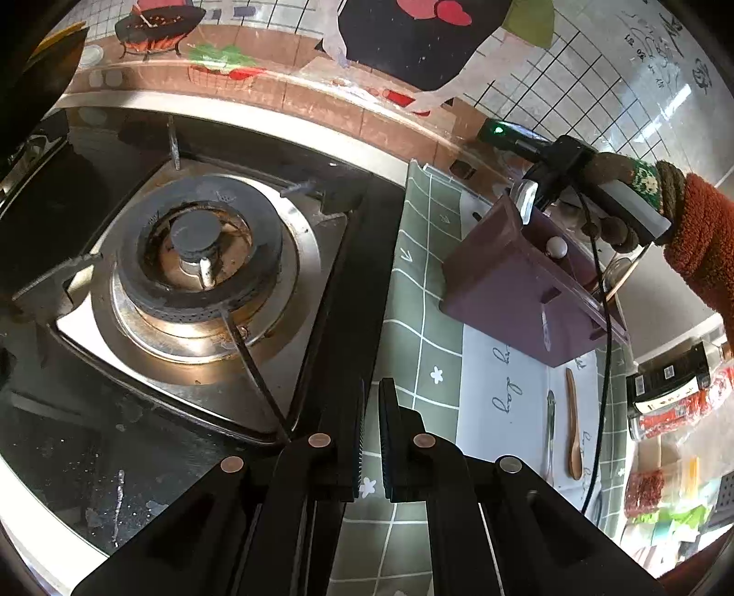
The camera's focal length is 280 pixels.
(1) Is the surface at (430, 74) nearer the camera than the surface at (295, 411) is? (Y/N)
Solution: N
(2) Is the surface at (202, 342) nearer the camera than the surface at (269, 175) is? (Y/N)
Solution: Y
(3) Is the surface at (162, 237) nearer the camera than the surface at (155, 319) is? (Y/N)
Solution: N
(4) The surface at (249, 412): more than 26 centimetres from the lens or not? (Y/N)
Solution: N
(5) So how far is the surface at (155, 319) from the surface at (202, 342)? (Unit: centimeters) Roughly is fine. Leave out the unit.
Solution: 4
